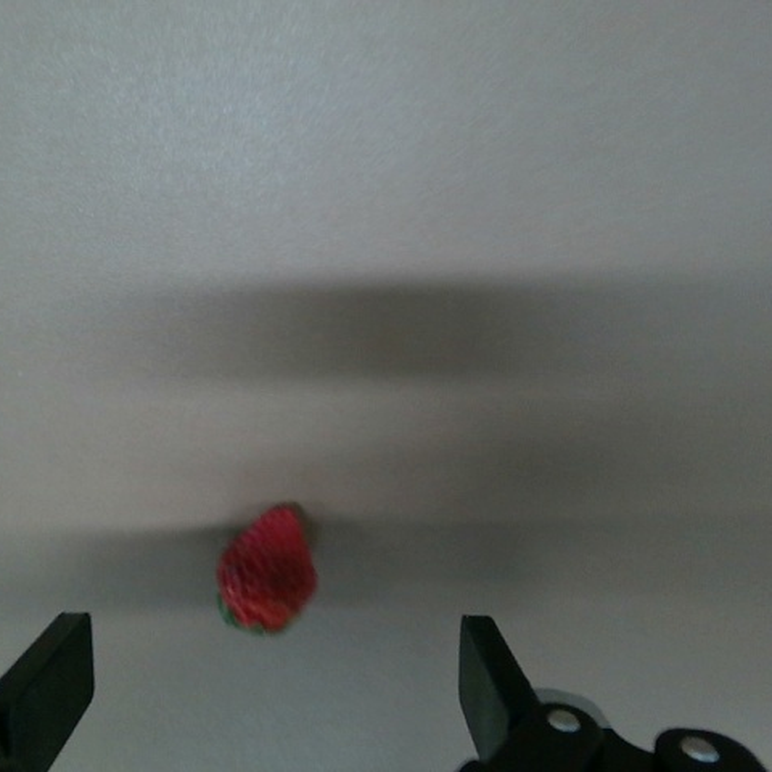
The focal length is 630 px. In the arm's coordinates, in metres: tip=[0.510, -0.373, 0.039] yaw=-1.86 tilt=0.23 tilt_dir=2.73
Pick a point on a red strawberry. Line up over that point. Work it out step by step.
Red strawberry: at (267, 571)
Going straight down, the gripper lands at: (285, 569)
Gap right in the image ≈ -0.005 m
Gap up in the image ≈ 0.000 m
Image right, in the arm's axes = (cos(yaw), sin(yaw)) = (cos(-1.86), sin(-1.86)) = (-0.285, -0.958)
Image up, in the arm's axes = (-sin(yaw), cos(yaw)) = (0.958, -0.285)
Move = gap right × image right + gap up × image up = -0.005 × (-0.285, -0.958) + 0.000 × (0.958, -0.285) = (0.001, 0.005) m
Target = tip + move = (0.510, -0.373) + (0.001, 0.005) = (0.511, -0.368) m
Length of the move = √(0.001² + 0.005²) = 0.005 m
Lined up before moving (within 0.02 m)? 0.005 < 0.02, so yes
